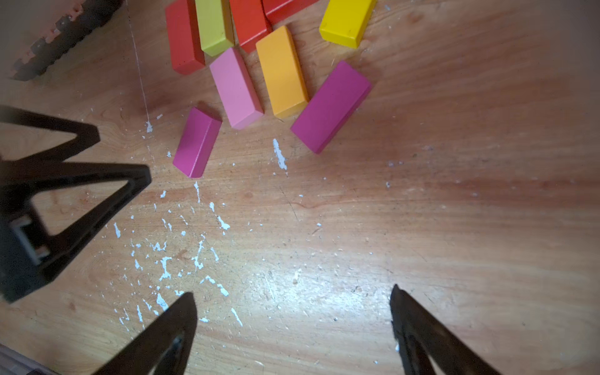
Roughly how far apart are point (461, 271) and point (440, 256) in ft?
0.049

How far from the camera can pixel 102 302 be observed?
0.303 meters

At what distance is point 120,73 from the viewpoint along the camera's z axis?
10.70 inches

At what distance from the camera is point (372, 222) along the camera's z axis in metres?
0.163

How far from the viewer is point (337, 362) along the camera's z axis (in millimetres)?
177

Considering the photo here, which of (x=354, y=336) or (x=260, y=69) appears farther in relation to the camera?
(x=260, y=69)

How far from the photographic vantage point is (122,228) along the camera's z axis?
27.9 centimetres

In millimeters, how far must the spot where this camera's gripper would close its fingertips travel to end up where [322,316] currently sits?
104

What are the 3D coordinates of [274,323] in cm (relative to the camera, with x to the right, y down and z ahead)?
(-1.9, 12.3, 19.8)

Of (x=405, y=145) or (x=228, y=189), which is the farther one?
(x=228, y=189)

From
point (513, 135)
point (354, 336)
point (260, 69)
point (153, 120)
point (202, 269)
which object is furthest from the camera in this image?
point (153, 120)

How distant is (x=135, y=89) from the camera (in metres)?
0.262

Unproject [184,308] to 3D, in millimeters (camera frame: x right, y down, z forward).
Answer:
(-45, 48, 86)

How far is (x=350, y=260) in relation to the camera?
0.558 ft

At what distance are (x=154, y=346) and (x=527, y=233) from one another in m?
0.200

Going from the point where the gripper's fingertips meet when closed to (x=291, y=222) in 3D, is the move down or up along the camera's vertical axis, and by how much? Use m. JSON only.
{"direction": "up", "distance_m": 0.019}

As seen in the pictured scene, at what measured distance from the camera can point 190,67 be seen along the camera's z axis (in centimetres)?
21.6

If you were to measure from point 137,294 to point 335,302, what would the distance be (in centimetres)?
25.9

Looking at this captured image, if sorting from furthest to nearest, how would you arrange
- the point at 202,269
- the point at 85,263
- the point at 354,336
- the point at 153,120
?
the point at 85,263
the point at 153,120
the point at 202,269
the point at 354,336

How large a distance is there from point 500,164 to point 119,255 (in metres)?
0.408

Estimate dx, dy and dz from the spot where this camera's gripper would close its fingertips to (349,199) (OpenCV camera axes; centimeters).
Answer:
(4.4, -3.9, 7.4)

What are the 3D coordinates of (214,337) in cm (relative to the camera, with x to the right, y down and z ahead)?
(-8.5, 15.3, 22.6)

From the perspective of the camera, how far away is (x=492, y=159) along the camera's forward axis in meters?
0.135

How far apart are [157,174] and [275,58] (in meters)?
0.188

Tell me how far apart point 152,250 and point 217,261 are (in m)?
0.101

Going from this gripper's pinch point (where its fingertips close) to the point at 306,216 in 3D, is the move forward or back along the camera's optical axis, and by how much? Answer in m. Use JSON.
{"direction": "forward", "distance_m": 0.088}

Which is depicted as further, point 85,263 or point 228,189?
point 85,263
